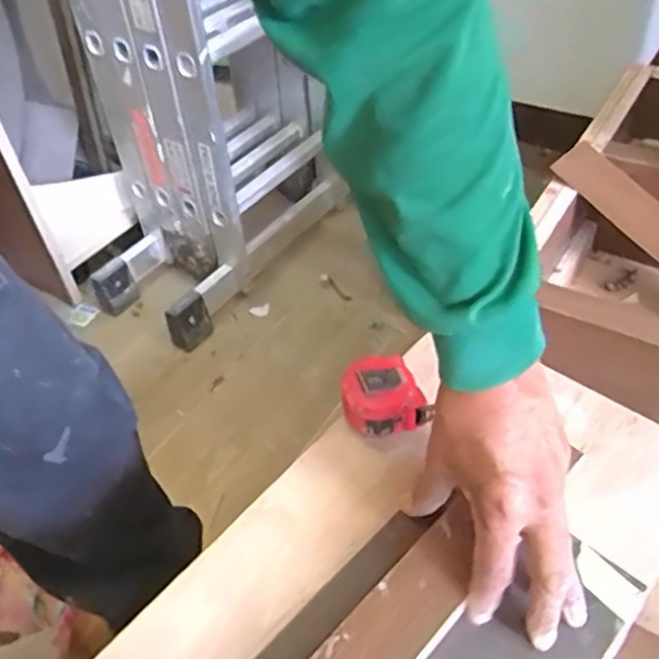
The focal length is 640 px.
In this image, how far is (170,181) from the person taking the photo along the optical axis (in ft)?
3.70

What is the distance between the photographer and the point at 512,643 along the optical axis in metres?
0.41

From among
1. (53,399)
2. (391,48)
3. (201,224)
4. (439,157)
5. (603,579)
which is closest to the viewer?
(391,48)

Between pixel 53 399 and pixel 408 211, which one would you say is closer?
pixel 408 211

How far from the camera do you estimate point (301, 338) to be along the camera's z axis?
114.1cm

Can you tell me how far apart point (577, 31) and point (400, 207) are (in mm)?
838

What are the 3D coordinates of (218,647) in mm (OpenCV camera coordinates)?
(-74, 212, 425)

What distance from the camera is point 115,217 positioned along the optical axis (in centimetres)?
131.3

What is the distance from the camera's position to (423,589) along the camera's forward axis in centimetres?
41.7

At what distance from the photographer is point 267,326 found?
3.890 ft

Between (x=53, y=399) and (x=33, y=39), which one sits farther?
(x=33, y=39)

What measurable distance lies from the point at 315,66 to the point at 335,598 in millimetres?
333

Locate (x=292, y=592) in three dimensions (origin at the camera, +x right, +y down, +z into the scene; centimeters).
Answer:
(-2.6, 18.4, 44.5)

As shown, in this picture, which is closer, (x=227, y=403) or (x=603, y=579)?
(x=603, y=579)

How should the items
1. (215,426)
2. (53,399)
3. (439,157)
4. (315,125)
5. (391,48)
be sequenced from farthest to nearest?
1. (315,125)
2. (215,426)
3. (53,399)
4. (439,157)
5. (391,48)

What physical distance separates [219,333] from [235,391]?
0.498ft

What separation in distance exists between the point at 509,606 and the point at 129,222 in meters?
1.12

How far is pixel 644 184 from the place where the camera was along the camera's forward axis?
785 millimetres

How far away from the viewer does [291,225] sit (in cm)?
135.4

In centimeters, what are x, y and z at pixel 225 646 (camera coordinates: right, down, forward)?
(-6.9, 21.1, 42.5)

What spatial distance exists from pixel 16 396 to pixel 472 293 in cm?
34.0

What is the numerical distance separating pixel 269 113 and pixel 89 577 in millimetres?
1002

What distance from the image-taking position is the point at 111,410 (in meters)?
0.57
